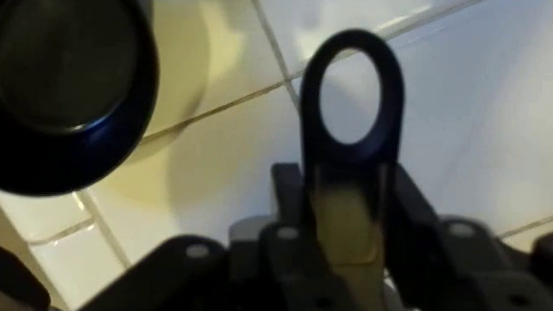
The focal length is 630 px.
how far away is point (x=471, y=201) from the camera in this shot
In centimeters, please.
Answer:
It's about 28.7cm away.
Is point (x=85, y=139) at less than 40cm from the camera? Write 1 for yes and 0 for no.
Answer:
1
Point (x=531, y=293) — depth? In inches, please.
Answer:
It's about 4.1in away.
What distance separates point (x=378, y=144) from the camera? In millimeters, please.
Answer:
Point (x=378, y=144) sits about 149mm away.
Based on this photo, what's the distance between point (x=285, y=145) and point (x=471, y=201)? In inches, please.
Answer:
They're about 3.5in apart.
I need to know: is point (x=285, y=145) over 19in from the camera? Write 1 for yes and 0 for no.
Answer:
0
